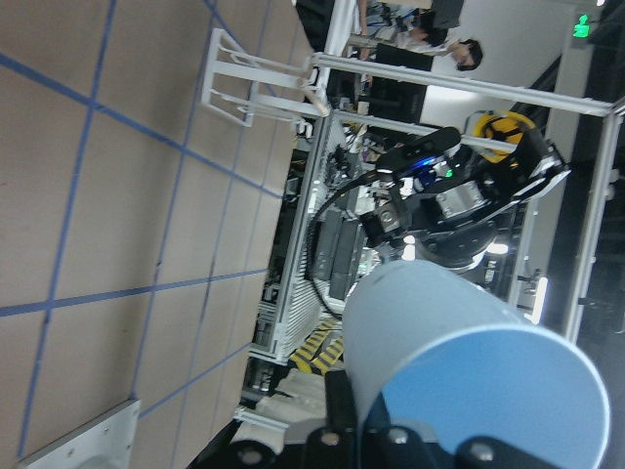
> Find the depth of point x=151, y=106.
68.3cm.
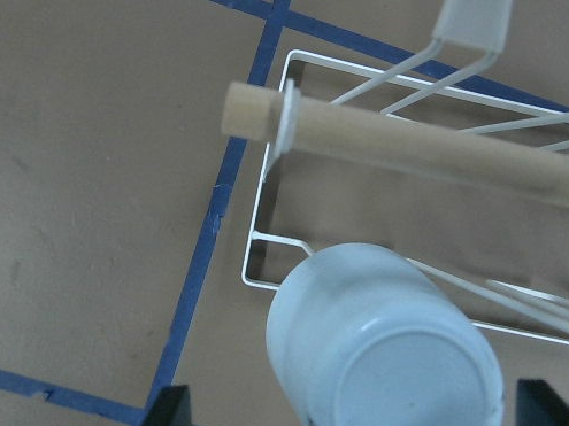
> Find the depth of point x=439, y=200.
30.6cm.
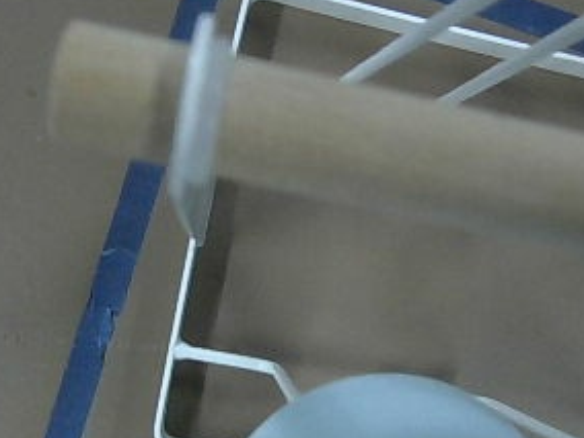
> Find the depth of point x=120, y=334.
26.9cm.
